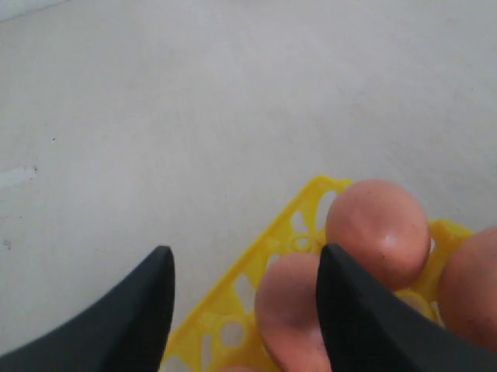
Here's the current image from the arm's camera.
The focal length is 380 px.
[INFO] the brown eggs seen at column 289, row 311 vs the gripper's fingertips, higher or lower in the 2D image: lower
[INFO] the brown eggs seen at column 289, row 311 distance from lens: 13.5 cm
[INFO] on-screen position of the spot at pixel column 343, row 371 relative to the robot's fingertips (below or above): below
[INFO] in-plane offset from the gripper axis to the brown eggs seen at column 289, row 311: 1.6 cm to the right, then 1.8 cm down
